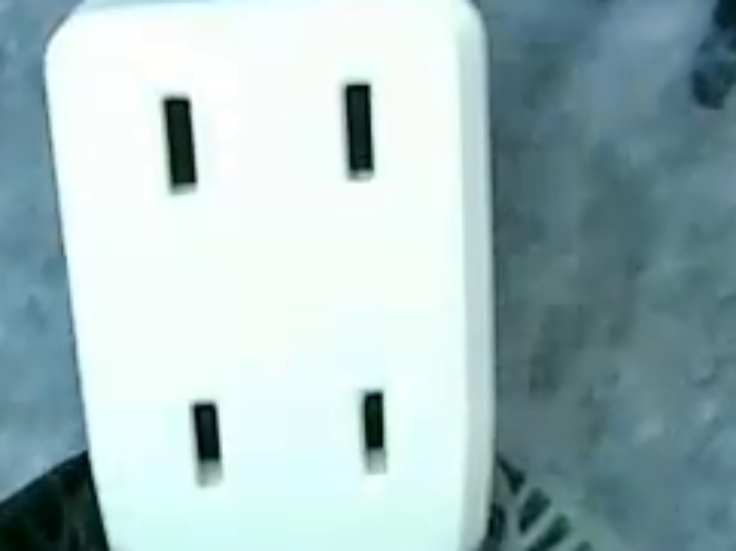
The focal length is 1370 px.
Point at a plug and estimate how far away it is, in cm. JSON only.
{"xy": [269, 138], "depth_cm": 10.3}
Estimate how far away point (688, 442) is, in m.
0.142
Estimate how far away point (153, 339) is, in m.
0.109
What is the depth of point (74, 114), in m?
0.103
